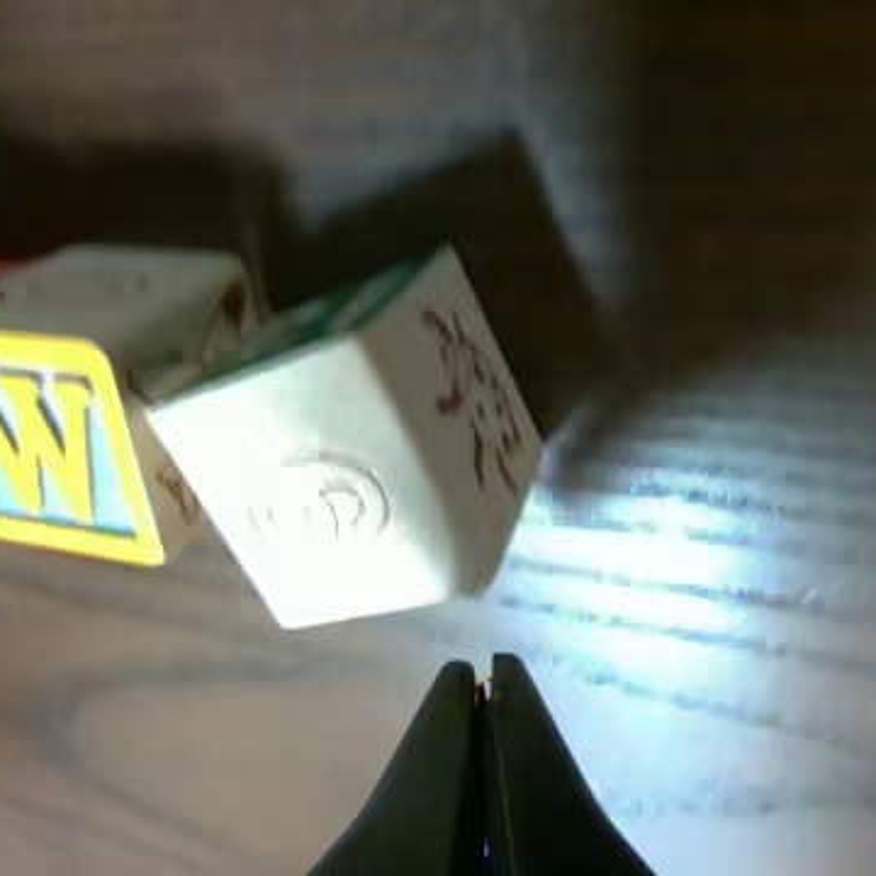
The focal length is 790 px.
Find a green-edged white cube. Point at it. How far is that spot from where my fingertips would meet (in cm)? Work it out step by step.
Where the fingertips would meet: pixel (466, 724), depth ≈ 9.5 cm
Green-edged white cube: pixel (354, 475), depth ≈ 8.0 cm
Ahead = object depth - fingertip depth = 8.0 - 9.5 = -1.5 cm
Right of the fingertips ≈ -1.1 cm
Down from the fingertips ≈ -3.1 cm
Distance = sqrt(ahead^2 + right^2 + down^2) = sqrt((-1.5)^2 + (-1.1)^2 + (-3.1)^2) = 3.6 cm
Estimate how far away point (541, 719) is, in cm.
7.6
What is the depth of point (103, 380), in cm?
8.4
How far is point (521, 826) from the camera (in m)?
0.058
